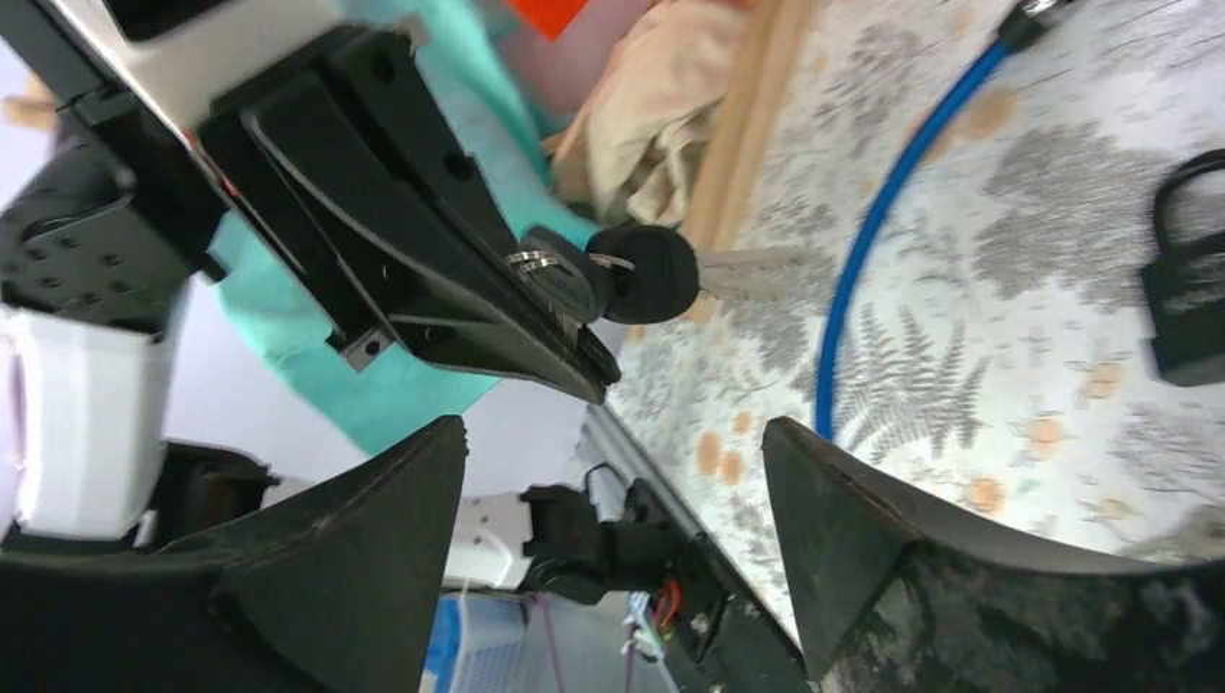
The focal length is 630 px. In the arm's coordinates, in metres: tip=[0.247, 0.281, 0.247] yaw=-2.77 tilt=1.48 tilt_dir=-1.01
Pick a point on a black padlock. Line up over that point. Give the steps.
Black padlock: at (1185, 275)
Where the gripper would land: (1190, 521)
Offset right in the image ≈ 0.042 m
Offset up in the image ≈ 0.079 m
Image right, in the arm's axes = (cos(yaw), sin(yaw)) = (cos(-2.77), sin(-2.77)) = (-0.932, -0.363)
Image up, in the arm's axes = (-sin(yaw), cos(yaw)) = (0.363, -0.932)
Move = offset right × image right + offset up × image up = 0.042 × (-0.932, -0.363) + 0.079 × (0.363, -0.932) = (-0.010, -0.089) m
Target = tip + move = (0.247, 0.281) + (-0.010, -0.089) = (0.237, 0.192) m
Distance to move = √((-0.010)² + (-0.089)²) = 0.090 m
Already lined up (within 0.02 m)? 0.090 ≥ 0.02, so no
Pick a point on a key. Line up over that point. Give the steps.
Key: at (678, 273)
Where the gripper would land: (1190, 521)
Offset right in the image ≈ 0.012 m (as if seen from straight overhead; perspective puts the point's pixel left of the landing spot)
Offset up in the image ≈ 0.042 m
Image right, in the arm's axes = (cos(yaw), sin(yaw)) = (cos(-2.77), sin(-2.77)) = (-0.932, -0.363)
Image up, in the arm's axes = (-sin(yaw), cos(yaw)) = (0.363, -0.932)
Move = offset right × image right + offset up × image up = 0.012 × (-0.932, -0.363) + 0.042 × (0.363, -0.932) = (0.004, -0.044) m
Target = tip + move = (0.247, 0.281) + (0.004, -0.044) = (0.251, 0.237) m
Distance to move = √(0.004² + (-0.044)²) = 0.044 m
Already lined up (within 0.02 m)? 0.044 ≥ 0.02, so no
